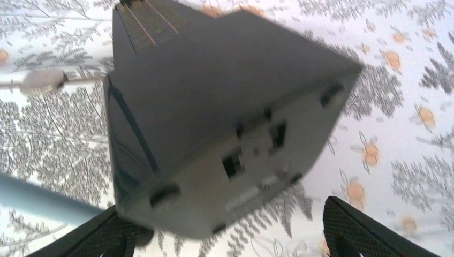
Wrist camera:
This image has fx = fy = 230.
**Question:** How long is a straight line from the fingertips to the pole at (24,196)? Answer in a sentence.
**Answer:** It's 10.0 cm.

